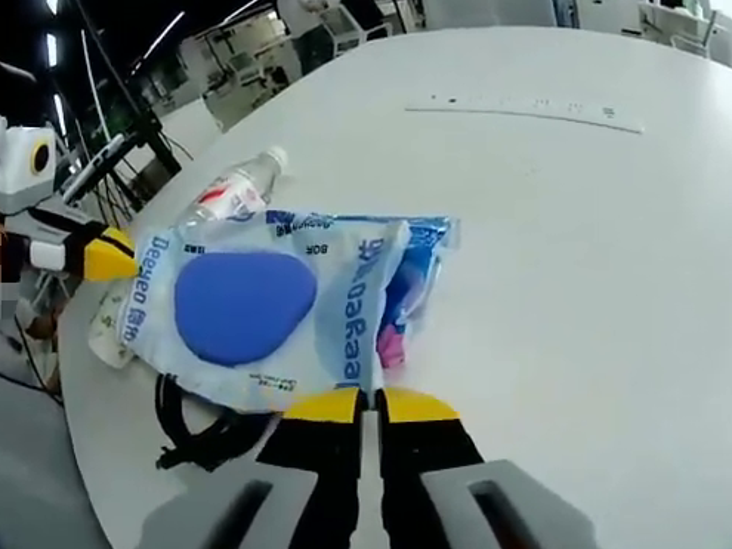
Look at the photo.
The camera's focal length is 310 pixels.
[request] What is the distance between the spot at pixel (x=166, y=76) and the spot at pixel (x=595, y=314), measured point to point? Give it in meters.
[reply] about 6.078 m
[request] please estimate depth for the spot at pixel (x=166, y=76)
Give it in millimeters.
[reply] about 3732 mm
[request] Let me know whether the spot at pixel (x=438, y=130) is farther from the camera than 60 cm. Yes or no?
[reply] no
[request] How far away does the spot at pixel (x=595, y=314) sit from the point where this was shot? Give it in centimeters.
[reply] about 13.6 cm
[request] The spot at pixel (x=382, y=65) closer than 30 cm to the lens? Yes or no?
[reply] no
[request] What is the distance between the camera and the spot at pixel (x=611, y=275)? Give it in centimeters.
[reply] about 14.4 cm
